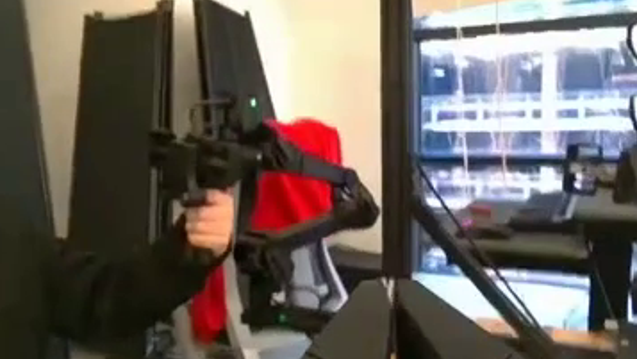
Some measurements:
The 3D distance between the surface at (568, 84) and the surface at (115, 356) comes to 288 centimetres.
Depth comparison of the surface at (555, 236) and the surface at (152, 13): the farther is the surface at (152, 13).
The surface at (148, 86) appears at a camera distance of 273 centimetres.
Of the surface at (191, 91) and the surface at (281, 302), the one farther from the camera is the surface at (191, 91).
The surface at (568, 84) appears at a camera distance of 335 centimetres.
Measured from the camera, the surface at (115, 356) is 277 centimetres away.
